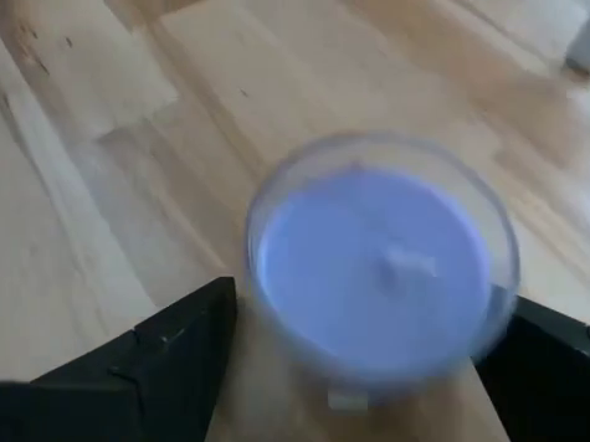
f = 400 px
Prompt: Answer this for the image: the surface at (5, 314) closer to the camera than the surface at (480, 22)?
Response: Yes

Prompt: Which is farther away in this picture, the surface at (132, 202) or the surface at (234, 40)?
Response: surface at (234, 40)

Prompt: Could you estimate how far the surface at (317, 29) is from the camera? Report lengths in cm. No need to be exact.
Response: 18

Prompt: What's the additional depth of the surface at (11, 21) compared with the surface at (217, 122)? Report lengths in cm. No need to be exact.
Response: 3

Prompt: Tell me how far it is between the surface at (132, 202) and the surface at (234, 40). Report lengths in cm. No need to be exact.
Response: 9

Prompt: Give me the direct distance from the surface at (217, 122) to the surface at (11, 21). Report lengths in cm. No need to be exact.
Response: 11

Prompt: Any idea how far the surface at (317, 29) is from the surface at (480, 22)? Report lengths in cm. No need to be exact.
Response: 8

